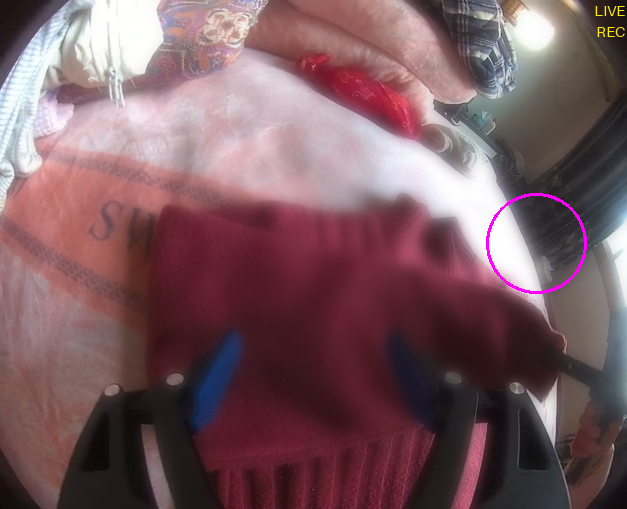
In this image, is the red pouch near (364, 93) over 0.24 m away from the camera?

yes

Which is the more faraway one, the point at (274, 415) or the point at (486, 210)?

the point at (486, 210)

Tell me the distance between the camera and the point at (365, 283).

approximately 0.170 m

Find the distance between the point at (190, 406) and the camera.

approximately 0.061 m

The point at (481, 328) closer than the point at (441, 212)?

yes

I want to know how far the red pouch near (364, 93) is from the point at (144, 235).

approximately 0.445 m

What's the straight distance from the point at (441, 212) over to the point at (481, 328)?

approximately 0.216 m

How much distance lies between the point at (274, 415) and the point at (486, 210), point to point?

approximately 0.551 m

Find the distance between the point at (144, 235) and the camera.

approximately 0.153 m

